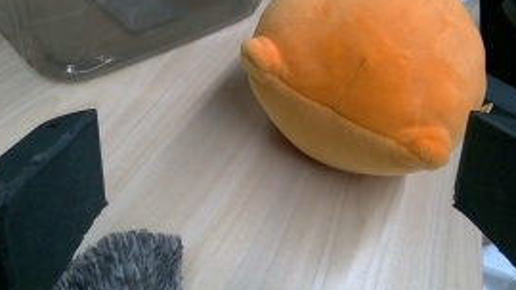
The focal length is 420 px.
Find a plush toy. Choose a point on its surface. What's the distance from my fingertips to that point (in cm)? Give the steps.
Where the fingertips would meet: pixel (277, 128), depth ≈ 11.4 cm
Plush toy: pixel (362, 52), depth ≈ 18.9 cm
Ahead = object depth - fingertip depth = 18.9 - 11.4 = 7.5 cm
Right of the fingertips ≈ 4.5 cm
Down from the fingertips ≈ -3.0 cm
Distance = √(ahead² + right² + down²) = √(7.5² + 4.5² + (-3.0)²) = 9.2 cm
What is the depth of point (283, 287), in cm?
19.2
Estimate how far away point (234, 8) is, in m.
0.32
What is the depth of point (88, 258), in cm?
16.0
